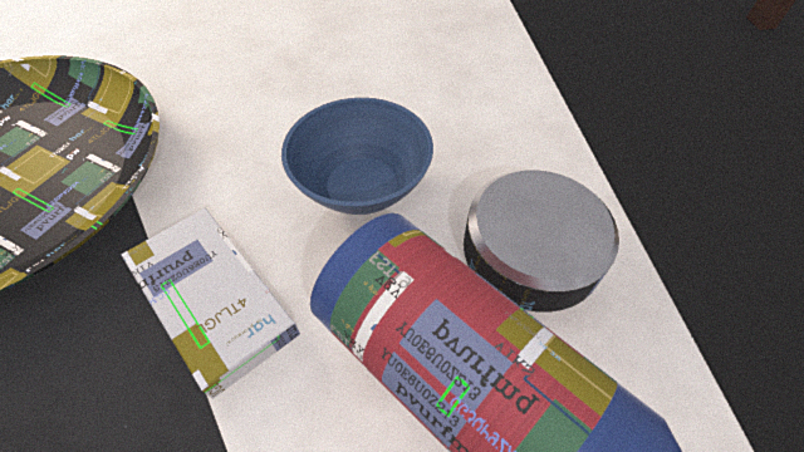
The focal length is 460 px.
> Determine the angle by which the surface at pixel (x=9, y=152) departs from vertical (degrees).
about 90 deg
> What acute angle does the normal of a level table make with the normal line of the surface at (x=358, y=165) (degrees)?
about 2 deg
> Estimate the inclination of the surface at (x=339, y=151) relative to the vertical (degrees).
about 36 deg
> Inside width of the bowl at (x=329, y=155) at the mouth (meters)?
about 0.088 m
